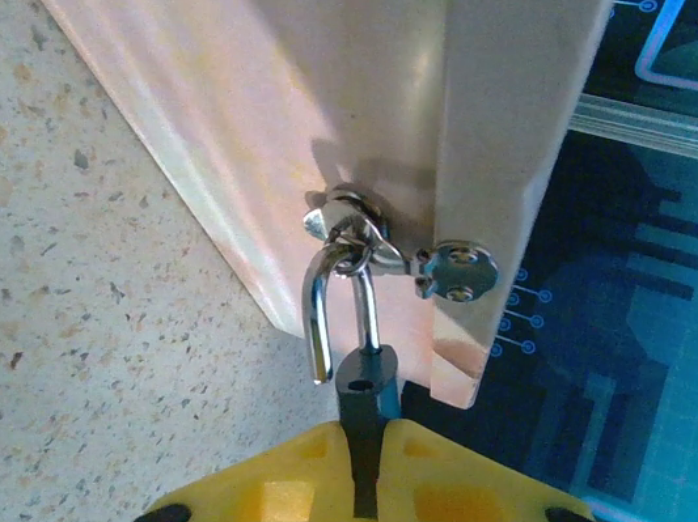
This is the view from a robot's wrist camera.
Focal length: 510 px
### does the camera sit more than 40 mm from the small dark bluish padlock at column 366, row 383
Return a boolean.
True

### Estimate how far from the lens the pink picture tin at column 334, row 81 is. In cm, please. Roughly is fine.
7 cm

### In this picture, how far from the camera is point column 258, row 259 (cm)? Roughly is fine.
14 cm

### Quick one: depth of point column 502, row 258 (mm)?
79 mm

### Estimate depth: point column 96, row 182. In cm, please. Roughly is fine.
11 cm

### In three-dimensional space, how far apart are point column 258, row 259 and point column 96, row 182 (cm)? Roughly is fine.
5 cm

